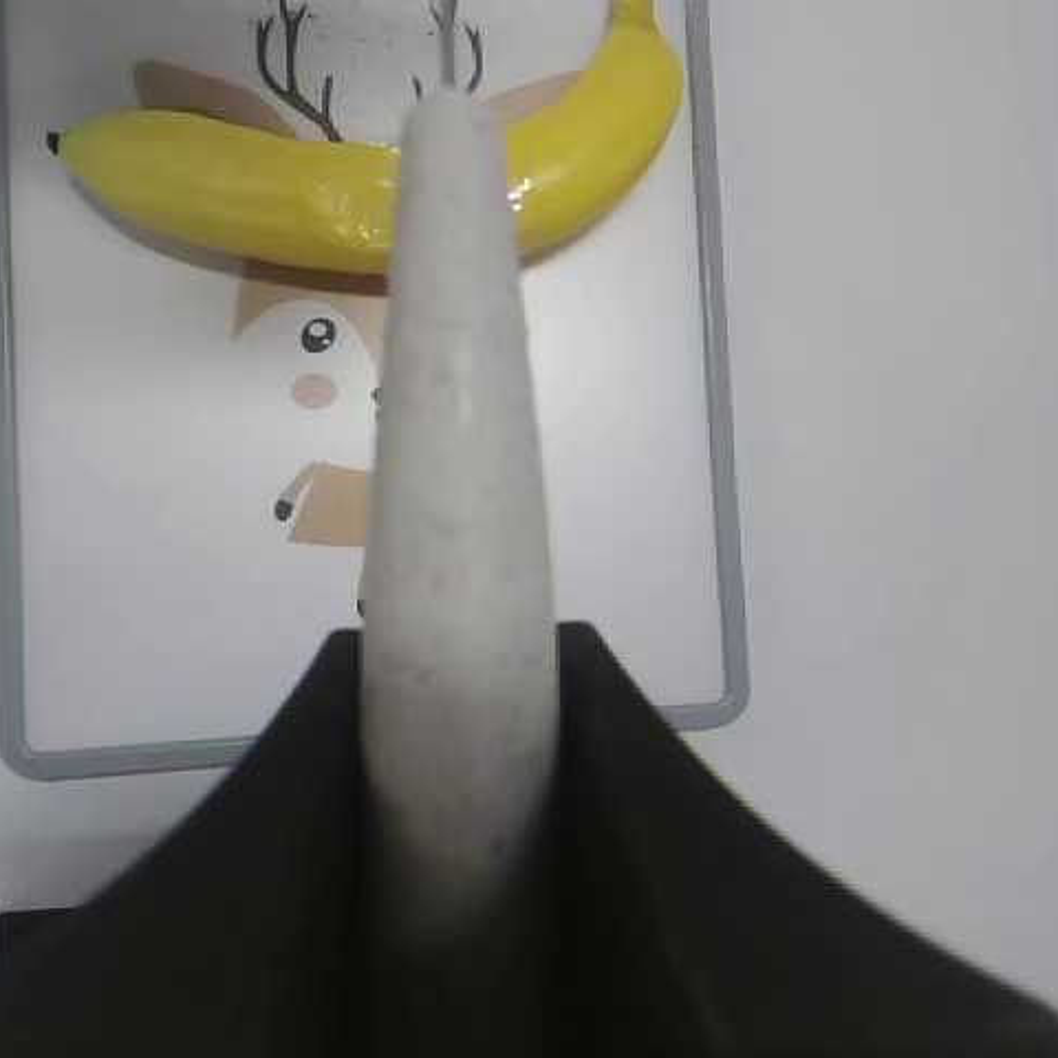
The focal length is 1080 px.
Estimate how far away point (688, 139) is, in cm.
34.6
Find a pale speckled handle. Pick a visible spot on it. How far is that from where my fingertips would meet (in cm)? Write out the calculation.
Where the fingertips would meet: pixel (465, 715), depth ≈ 12.1 cm
Pale speckled handle: pixel (455, 441), depth ≈ 10.1 cm
Forward = object depth − fingertip depth = 10.1 − 12.1 = -2.0 cm
Right of the fingertips ≈ -0.1 cm
Down from the fingertips ≈ -3.0 cm
Straight-line distance = √(forward² + right² + down²) = √((-2.0)² + (-0.1)² + (-3.0)²) = 3.6 cm
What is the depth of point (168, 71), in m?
0.329
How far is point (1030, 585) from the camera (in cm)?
35.4
